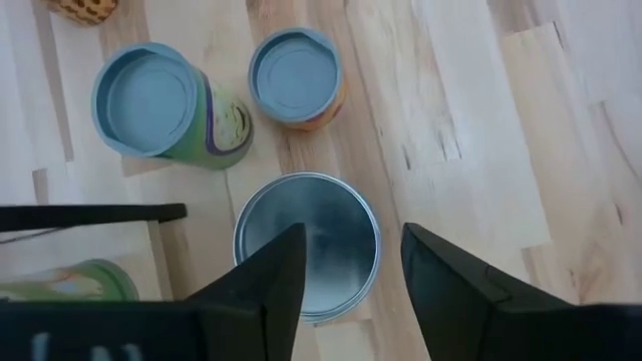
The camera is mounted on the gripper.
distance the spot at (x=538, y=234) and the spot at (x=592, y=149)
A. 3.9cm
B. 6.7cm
B
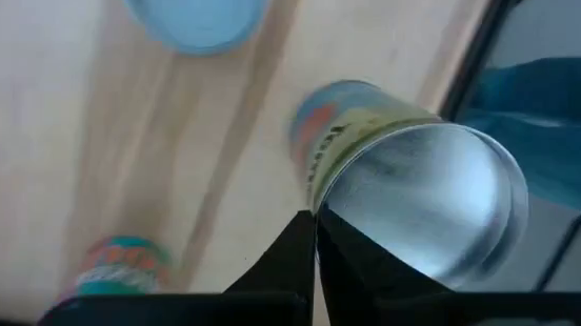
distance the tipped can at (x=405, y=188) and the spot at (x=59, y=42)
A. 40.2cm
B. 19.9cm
B
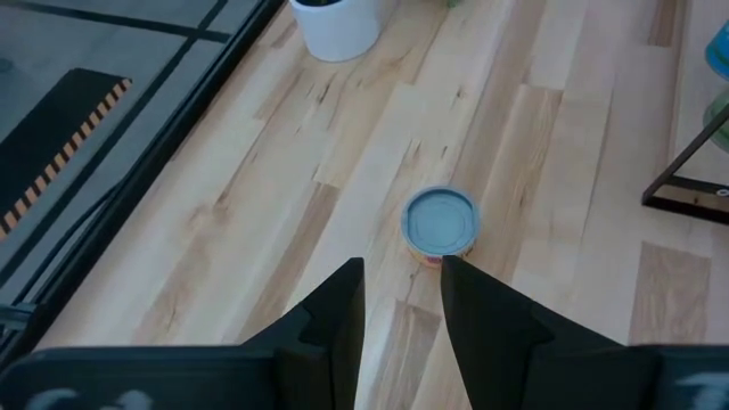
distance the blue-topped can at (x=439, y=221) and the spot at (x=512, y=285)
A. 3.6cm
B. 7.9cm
B
